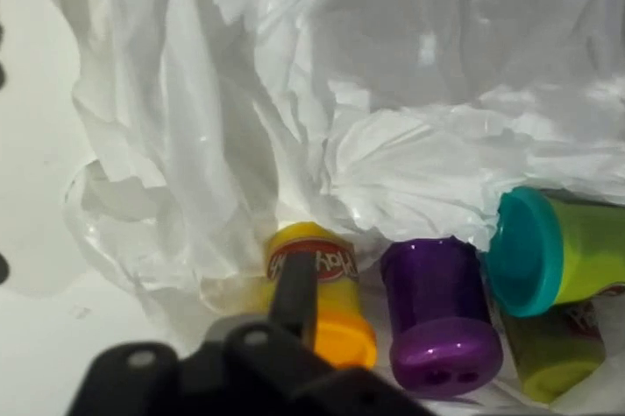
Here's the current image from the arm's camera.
Considering only width, is the purple bottle narrow enough to pass between fingers opened to 0.79 inches?

no

Which lateral direction should the teal lid at (524, 252) be displaced in so that it is horizontally centred in the frame, the camera remaining stationary?

left

What 3D move in camera directions (left/right, up/down, forward/back) takes the olive-looking tub at (555, 365) to the position of the teal lid at (524, 252)? Report lengths in inches. A rough figure will do.

1 inch left; 2 inches up; 0 inches back

If the orange lid at (344, 340) marks the destination, how far should the olive-looking tub at (555, 365) travel left/right, up/down and forward/back as the camera sees it? Report lengths in inches. A rough figure will do.

3 inches left; 1 inch up; 1 inch back

In the camera view, which way is the orange lid at (344, 340) from the purple bottle: left or right?

left

As seen in the frame, should the olive-looking tub at (555, 365) be carried up or down to reach the purple bottle?

up

